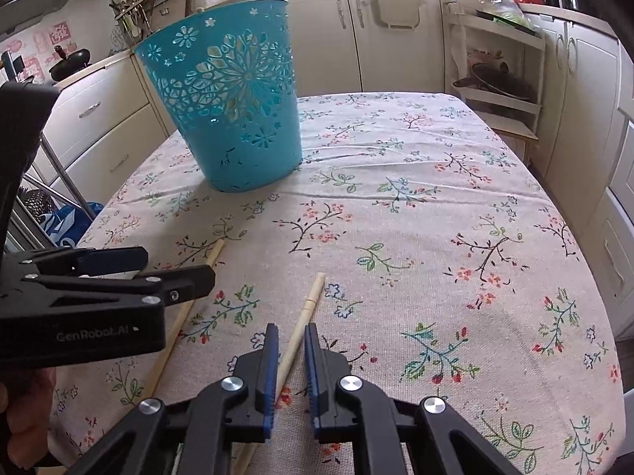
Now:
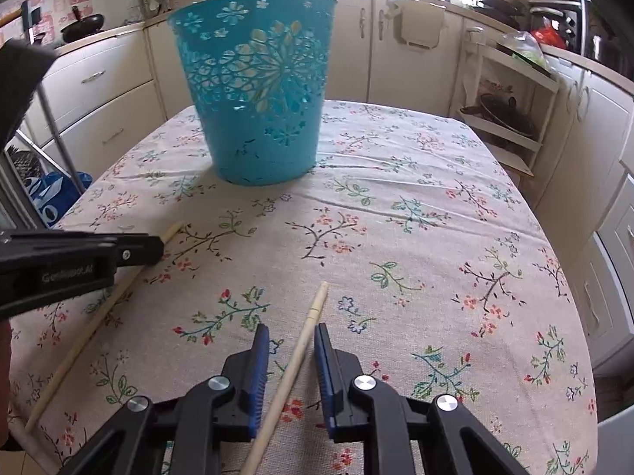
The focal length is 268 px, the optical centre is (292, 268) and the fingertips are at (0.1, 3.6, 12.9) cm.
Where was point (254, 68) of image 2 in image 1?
[218, 82]
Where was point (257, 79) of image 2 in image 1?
[224, 92]
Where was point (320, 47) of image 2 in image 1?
[279, 48]
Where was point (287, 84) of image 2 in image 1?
[253, 90]
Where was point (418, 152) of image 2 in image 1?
[405, 132]
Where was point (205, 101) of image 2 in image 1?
[183, 121]
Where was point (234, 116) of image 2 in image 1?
[211, 129]
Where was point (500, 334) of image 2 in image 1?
[501, 304]
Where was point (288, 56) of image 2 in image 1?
[247, 64]
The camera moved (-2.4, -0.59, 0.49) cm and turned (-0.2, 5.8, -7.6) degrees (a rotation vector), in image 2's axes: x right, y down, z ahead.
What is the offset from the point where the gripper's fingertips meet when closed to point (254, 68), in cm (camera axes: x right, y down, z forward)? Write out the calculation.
Match in image 1: (218, 82)
Lens distortion: too large to triangulate
Estimated depth: about 13.8 cm
Right of the camera: about -2.5 cm
Down from the camera: about -13.1 cm
Offset = (right, down, depth) - fingertips = (-2.5, -13.1, 13.8) - (0.1, 3.6, 12.9) = (-2.6, -16.7, 0.9) cm
Between the fingers? no
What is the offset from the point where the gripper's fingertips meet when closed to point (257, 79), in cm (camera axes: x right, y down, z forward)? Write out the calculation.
Match in image 1: (224, 92)
Lens distortion: too large to triangulate
Estimated depth: about 14.6 cm
Right of the camera: about -2.3 cm
Down from the camera: about -12.6 cm
Offset = (right, down, depth) - fingertips = (-2.3, -12.6, 14.6) - (0.1, 3.6, 12.9) = (-2.4, -16.2, 1.7) cm
Between the fingers? no
